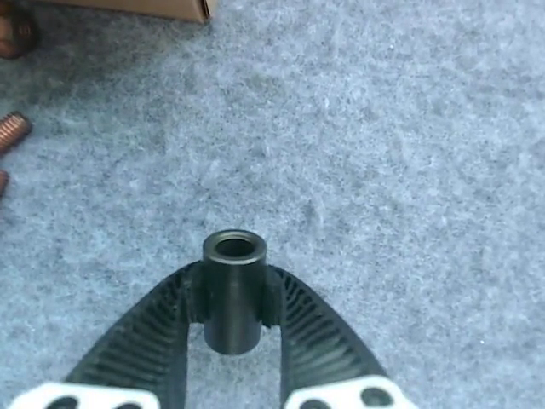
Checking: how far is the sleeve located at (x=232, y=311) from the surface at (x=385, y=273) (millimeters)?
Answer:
Best guess: 65 mm.
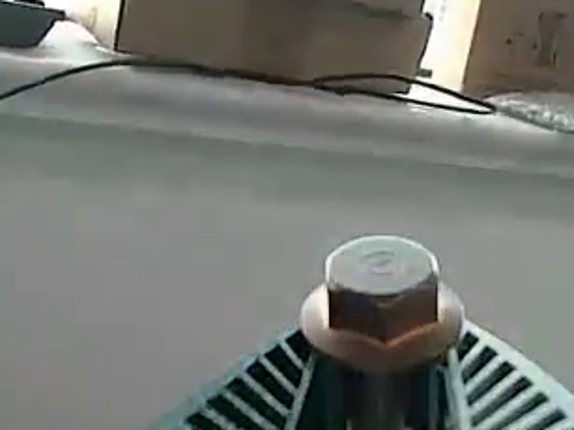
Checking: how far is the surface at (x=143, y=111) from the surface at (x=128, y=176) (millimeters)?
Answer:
Best guess: 44 mm.
